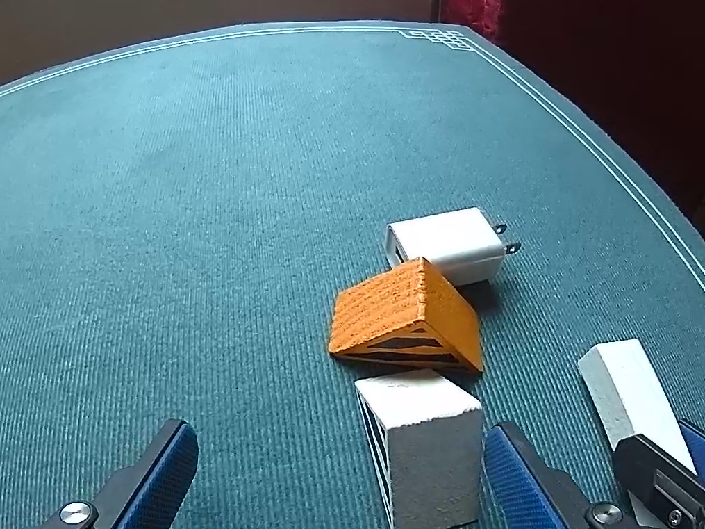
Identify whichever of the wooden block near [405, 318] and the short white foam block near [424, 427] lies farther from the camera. the wooden block
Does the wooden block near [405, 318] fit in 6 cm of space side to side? yes
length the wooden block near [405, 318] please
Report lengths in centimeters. 5.6 cm
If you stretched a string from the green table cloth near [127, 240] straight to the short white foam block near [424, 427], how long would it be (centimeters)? 16.2 cm
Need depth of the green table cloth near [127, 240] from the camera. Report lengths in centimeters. 18.9 cm
